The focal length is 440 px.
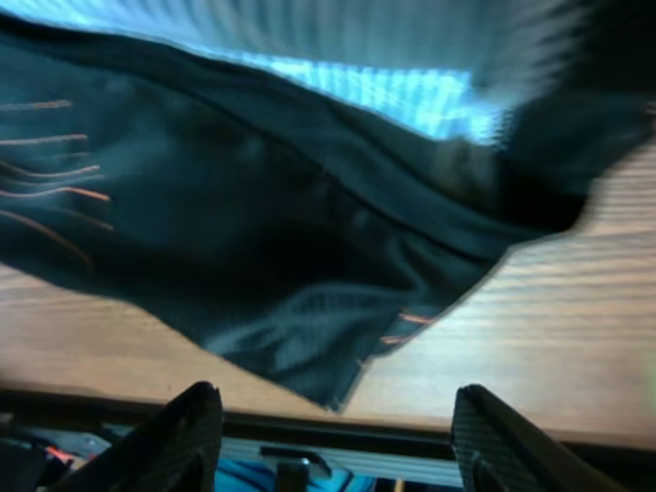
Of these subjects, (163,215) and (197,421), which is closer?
(197,421)

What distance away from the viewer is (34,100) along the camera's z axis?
12.9 centimetres

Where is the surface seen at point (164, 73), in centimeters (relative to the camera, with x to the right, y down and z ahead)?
(-4.2, -4.5, 11.5)

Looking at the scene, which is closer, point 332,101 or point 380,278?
point 332,101

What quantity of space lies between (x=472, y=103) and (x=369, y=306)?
0.097 meters

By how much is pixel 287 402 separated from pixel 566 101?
0.811 feet

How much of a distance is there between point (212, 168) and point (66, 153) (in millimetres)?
50

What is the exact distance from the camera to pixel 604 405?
22.2cm

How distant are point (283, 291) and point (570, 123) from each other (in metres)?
0.122

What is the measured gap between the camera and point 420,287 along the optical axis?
16.7cm

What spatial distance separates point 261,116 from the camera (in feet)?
0.395

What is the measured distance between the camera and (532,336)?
0.599ft

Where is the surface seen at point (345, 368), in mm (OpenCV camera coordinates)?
(9, 64, 233)

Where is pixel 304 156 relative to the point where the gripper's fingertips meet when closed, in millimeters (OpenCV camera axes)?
(-8, -60, 34)

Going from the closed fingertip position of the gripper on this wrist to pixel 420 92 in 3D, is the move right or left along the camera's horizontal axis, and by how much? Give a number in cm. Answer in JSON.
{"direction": "right", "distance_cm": 2.1}

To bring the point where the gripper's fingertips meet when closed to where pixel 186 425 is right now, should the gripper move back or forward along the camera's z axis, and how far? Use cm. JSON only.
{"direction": "back", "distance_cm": 1.9}

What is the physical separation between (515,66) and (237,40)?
0.064 metres

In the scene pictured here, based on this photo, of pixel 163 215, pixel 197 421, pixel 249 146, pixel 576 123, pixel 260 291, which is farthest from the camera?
pixel 260 291

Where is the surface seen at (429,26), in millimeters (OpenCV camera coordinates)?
(22, -47, 95)

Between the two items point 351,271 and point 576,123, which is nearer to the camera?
point 576,123

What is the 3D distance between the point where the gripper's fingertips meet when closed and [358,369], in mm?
142

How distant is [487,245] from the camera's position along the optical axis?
0.144 meters

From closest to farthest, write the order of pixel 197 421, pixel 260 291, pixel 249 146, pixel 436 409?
pixel 197 421 → pixel 249 146 → pixel 260 291 → pixel 436 409

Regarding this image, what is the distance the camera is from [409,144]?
119 millimetres

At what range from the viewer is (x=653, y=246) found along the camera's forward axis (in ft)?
0.435

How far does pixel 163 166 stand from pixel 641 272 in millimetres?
159

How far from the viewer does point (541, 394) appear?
22.4 centimetres
